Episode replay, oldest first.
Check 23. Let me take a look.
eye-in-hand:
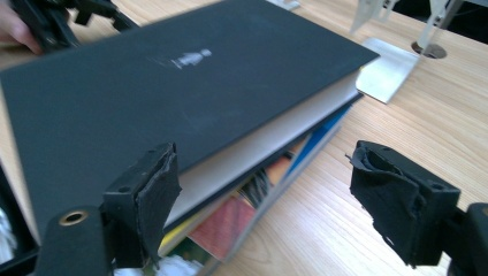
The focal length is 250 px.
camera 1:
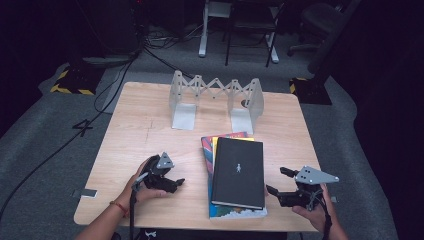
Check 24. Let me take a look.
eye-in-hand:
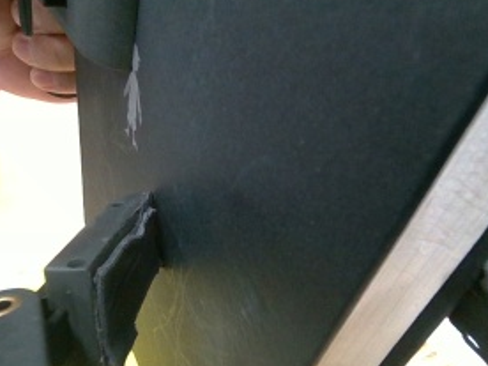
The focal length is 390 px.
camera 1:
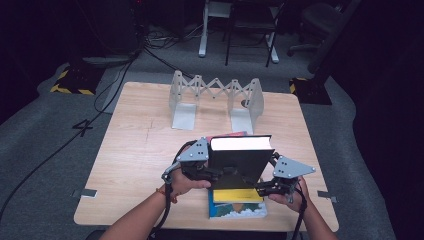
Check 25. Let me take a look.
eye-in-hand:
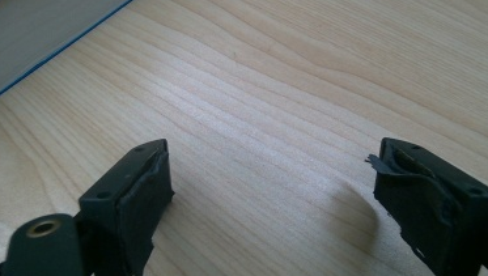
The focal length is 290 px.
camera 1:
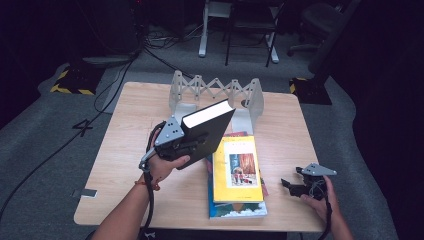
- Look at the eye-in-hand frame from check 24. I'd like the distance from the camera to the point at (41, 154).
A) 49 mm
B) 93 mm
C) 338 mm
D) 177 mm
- C
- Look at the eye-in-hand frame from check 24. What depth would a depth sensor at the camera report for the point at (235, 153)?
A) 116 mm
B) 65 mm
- B
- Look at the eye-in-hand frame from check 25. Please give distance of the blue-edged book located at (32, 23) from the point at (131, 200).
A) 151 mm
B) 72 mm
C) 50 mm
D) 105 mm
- D
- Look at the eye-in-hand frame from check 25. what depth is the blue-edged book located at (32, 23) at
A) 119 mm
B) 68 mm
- A
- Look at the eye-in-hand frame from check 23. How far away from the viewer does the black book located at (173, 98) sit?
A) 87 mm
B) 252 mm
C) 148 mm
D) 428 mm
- C
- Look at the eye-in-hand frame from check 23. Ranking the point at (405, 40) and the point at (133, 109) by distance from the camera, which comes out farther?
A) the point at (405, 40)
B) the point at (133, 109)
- A
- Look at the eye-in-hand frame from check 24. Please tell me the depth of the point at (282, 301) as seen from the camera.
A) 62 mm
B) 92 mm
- A
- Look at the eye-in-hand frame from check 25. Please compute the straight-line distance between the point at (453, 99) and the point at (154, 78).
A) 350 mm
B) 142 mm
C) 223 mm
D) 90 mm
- B
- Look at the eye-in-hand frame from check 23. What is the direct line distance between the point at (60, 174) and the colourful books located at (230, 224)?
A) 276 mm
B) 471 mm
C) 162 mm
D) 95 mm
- D
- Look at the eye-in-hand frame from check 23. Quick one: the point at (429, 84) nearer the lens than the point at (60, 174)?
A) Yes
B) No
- B
